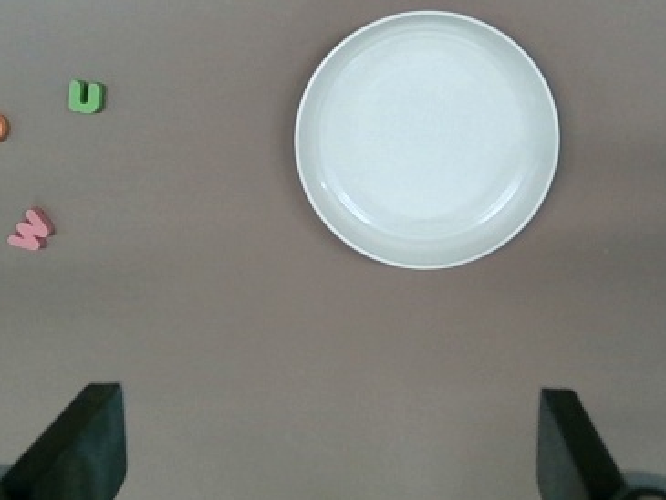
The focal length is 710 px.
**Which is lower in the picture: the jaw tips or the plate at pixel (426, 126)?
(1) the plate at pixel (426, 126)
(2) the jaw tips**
2

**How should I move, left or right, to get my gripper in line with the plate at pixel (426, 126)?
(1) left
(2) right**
2

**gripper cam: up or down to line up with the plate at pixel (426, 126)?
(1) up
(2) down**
1

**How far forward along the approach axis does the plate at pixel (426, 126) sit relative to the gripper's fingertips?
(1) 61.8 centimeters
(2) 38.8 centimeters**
2

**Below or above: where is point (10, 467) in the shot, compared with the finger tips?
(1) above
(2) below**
2

